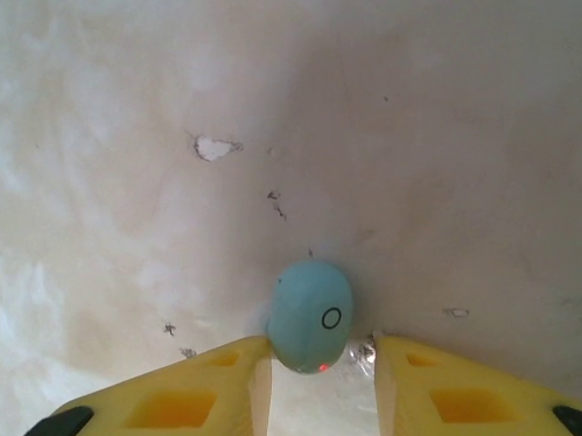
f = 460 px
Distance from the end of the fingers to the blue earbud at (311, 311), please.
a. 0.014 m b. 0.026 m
a
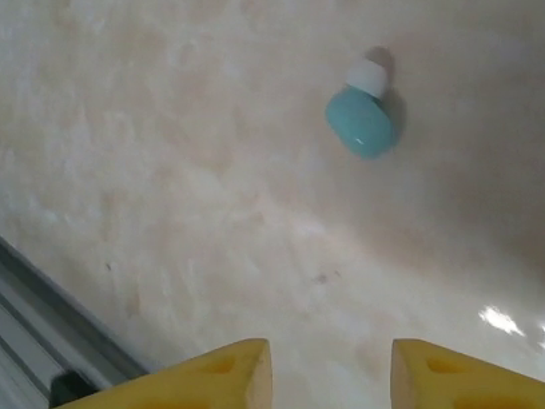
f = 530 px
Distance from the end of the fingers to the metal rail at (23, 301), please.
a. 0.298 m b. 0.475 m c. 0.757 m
a
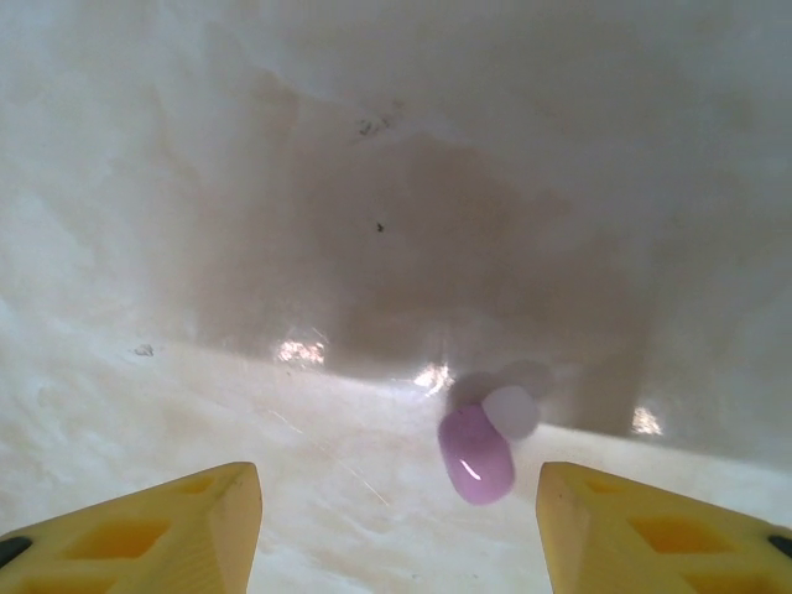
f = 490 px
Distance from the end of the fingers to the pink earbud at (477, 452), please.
0.023 m
